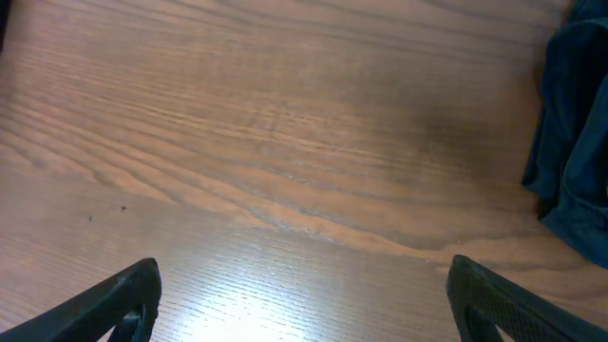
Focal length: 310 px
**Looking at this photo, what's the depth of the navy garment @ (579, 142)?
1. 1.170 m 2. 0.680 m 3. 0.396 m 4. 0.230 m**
4

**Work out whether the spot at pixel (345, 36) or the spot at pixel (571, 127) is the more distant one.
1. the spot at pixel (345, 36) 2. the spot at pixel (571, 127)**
1

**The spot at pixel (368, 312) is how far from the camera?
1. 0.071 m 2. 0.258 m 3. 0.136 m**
2

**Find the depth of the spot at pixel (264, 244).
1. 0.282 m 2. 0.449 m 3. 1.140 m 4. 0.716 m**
1

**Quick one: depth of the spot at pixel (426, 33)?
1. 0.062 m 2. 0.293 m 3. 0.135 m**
2

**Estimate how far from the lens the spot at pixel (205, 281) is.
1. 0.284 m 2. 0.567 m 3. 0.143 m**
1

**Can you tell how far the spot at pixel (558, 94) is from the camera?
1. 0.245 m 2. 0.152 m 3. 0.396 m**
1

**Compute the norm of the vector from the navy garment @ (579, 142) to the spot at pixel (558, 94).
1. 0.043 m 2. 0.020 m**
1

